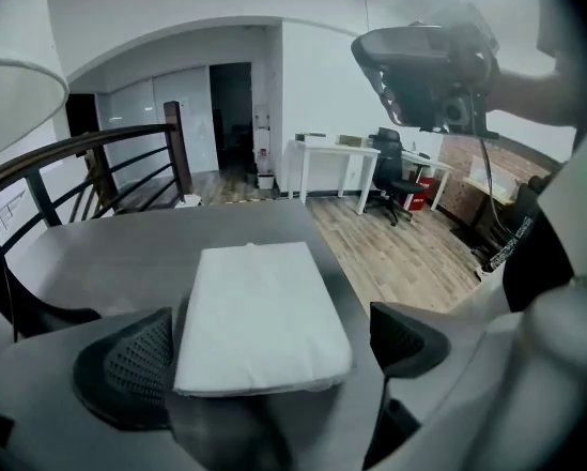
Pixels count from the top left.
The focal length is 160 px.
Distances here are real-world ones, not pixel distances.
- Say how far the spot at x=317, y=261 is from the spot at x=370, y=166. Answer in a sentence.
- It's about 5.8 feet.
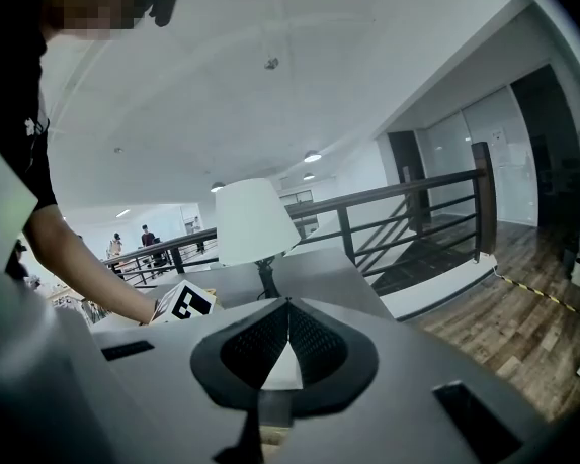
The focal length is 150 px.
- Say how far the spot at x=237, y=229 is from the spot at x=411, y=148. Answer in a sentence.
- It's about 15.5 feet.
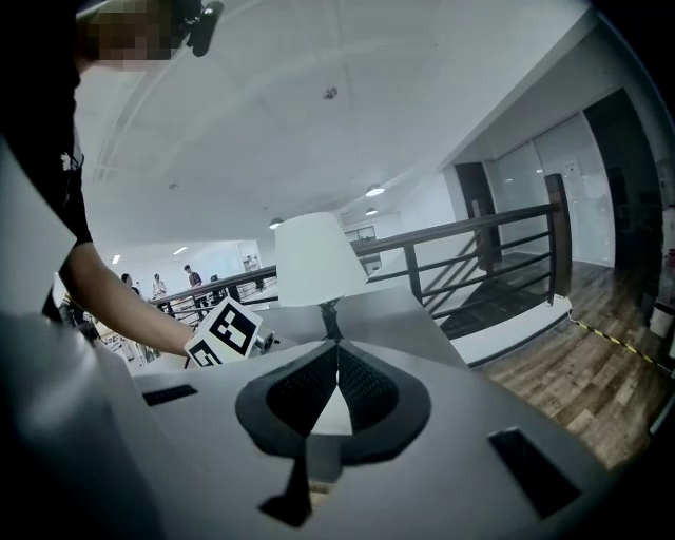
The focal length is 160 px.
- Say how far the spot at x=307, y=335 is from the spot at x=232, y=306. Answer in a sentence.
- It's about 1.5 feet.
